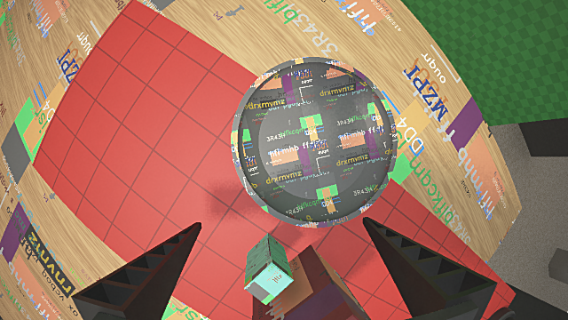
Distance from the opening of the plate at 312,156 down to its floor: 14 mm
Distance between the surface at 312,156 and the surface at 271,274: 100 mm
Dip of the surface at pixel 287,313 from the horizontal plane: 90°
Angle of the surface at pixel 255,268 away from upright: 0°
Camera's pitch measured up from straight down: 6°
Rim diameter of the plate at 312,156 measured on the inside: 126 mm
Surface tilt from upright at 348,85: 55°
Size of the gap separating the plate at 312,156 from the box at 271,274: 18 mm
